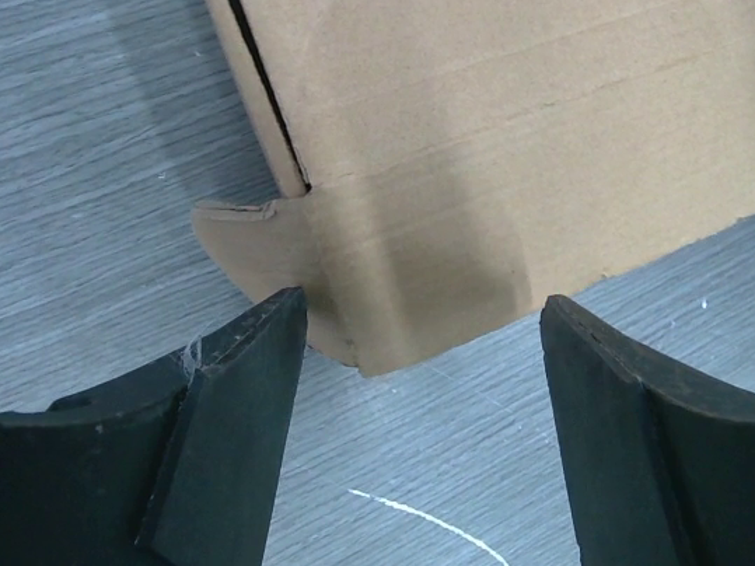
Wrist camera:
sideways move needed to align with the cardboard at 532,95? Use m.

0.031 m right or so.

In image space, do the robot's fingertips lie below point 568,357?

No.

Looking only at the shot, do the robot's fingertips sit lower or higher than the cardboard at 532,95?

The robot's fingertips are lower in the shot.

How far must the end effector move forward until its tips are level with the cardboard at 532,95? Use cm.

4.4 cm along the approach axis.

